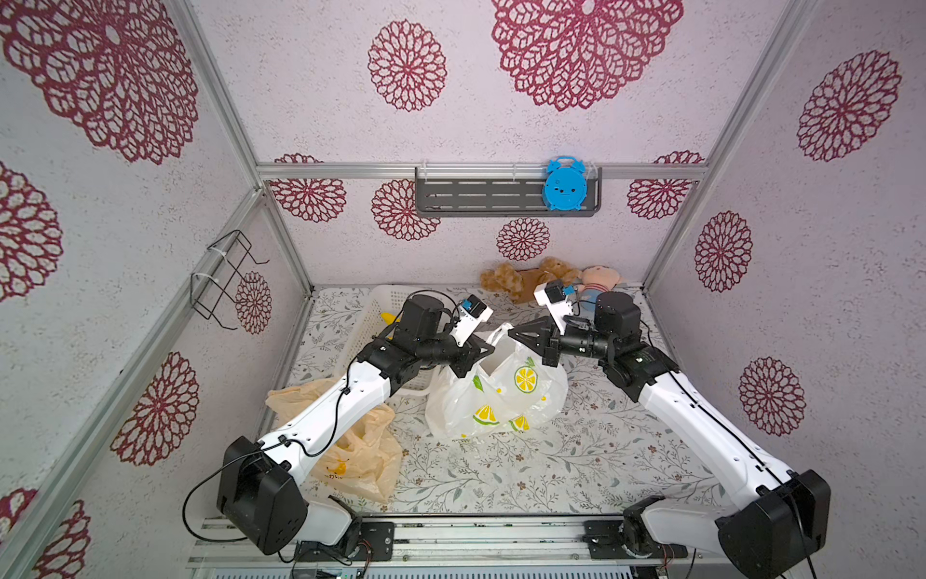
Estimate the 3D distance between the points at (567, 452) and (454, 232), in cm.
70.4
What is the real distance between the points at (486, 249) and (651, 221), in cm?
50.6
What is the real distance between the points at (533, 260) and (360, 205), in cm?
57.7
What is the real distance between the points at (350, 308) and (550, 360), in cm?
76.4
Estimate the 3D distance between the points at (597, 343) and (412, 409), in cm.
53.6
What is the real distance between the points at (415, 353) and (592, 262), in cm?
86.0
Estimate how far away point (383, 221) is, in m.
1.08
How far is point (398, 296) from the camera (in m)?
1.11
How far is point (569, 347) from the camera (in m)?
0.64
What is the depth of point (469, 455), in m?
0.88
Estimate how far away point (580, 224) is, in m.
1.11
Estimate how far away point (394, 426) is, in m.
0.92
